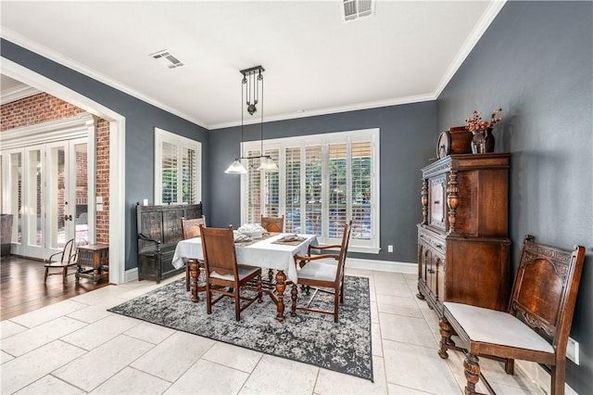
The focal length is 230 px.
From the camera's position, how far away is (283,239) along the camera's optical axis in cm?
280

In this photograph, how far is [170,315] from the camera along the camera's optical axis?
2.52m

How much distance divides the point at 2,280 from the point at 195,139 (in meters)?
3.73

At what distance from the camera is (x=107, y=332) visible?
7.25 ft

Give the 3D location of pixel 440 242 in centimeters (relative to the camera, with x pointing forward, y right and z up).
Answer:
(213, 132, -41)

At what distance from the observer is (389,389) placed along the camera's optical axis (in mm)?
1554

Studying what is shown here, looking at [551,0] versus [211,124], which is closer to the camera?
[551,0]

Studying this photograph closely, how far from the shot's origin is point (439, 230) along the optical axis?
230 centimetres

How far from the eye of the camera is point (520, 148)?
70.4 inches

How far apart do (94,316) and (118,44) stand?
2.97 metres

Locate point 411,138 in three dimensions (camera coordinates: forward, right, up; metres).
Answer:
(3.96, 1.97, 1.00)

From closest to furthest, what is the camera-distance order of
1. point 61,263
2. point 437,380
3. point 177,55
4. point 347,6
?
point 437,380, point 347,6, point 177,55, point 61,263

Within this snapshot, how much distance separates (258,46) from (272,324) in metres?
2.97

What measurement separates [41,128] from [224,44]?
178 inches

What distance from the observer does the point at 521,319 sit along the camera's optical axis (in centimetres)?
168

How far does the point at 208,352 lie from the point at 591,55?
3.16 metres

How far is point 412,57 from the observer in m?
2.81

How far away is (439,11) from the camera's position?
2.09 metres

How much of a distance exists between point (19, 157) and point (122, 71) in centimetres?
400

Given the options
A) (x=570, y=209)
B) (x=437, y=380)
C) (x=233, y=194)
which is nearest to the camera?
(x=570, y=209)

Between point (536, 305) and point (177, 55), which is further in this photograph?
point (177, 55)

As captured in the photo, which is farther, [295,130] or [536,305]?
[295,130]

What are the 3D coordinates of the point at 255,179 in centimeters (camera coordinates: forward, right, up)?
(504, -89, 39)
